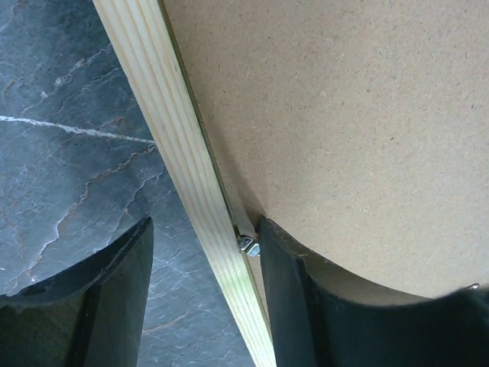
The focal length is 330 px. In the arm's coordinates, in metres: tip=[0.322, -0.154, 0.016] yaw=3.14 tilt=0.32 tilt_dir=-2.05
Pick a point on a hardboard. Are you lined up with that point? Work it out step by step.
Hardboard: pixel (361, 95)
Going straight down, the gripper lands at: (206, 225)
Offset right in the picture ≈ 0.060 m
Offset up in the picture ≈ 0.057 m
Picture right, in the arm's axes = (cos(yaw), sin(yaw)) = (cos(3.14), sin(3.14)) = (-1.000, 0.002)
Picture up, in the arm's axes = (-sin(yaw), cos(yaw)) = (-0.002, -1.000)
Move = offset right × picture right + offset up × picture up = 0.060 × (-1.000, 0.002) + 0.057 × (-0.002, -1.000) = (-0.060, -0.057) m
Goal = tip + move = (0.322, -0.154) + (-0.060, -0.057) = (0.262, -0.211) m
Distance to move = √((-0.060)² + (-0.057)²) = 0.083 m
Lined up (within 0.02 m)? 0.083 ≥ 0.02, so no
